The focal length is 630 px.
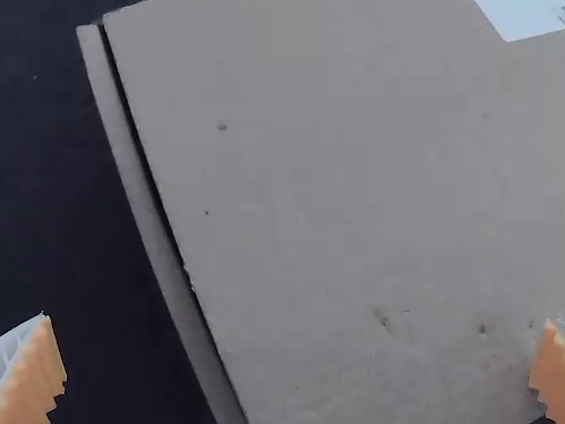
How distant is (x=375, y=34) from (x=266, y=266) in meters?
0.066

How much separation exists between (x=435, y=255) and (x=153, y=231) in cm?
6.3

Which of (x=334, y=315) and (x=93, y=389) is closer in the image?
(x=334, y=315)

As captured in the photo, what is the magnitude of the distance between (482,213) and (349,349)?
0.149 ft

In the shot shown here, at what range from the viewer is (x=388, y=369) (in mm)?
128

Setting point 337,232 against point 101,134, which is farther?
point 101,134

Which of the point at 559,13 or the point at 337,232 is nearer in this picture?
the point at 337,232

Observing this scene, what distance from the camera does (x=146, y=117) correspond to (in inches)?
5.52

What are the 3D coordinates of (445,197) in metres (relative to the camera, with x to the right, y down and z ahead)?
(0.038, -0.003, 0.141)

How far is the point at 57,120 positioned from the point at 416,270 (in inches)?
6.25

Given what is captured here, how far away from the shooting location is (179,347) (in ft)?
0.704

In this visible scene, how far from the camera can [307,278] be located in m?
0.133

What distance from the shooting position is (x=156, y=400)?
0.686 feet

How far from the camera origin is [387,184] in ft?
0.462

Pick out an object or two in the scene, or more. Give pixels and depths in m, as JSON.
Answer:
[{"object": "lid", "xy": [365, 221], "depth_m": 0.138}]

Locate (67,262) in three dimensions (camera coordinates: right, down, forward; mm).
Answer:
(-79, 18, 217)

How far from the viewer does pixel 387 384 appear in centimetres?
12.7

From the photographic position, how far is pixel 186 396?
0.211m
